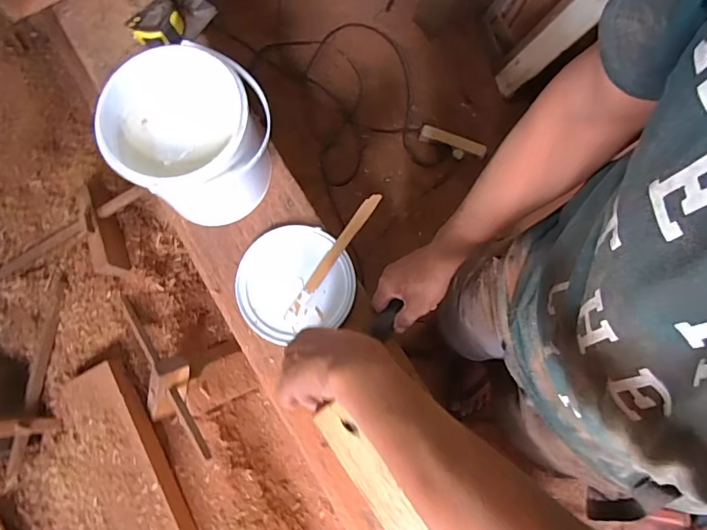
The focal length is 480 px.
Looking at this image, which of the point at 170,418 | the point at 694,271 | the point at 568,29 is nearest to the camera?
the point at 694,271

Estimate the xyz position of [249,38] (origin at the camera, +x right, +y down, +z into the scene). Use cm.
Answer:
(-34.4, -74.9, 156.5)

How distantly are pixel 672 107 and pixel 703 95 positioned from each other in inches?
0.96

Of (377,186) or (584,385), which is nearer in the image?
(584,385)

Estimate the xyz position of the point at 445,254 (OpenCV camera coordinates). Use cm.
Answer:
(11.3, -1.2, 59.0)

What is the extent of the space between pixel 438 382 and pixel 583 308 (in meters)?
1.007

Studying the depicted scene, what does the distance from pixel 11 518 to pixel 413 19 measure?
173.5 centimetres

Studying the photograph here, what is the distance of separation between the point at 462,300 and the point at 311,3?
4.431 feet

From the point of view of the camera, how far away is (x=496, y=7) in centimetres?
159.2

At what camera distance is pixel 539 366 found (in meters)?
0.558

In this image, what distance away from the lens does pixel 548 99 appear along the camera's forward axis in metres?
0.449

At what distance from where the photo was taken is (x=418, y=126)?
5.072 ft

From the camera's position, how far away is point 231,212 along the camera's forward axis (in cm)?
73.8

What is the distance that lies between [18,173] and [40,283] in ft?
0.766

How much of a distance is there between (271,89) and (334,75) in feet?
0.699

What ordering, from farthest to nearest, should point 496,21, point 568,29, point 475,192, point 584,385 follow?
1. point 496,21
2. point 568,29
3. point 475,192
4. point 584,385

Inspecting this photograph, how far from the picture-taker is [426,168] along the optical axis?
148.3 centimetres

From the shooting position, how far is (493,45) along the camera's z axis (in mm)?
1616

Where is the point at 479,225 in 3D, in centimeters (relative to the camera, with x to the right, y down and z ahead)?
(14.4, -4.5, 55.0)

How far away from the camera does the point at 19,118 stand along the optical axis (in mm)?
926

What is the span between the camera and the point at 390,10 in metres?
1.673

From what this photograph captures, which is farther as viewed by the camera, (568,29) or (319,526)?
(568,29)

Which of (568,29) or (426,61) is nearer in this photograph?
(568,29)
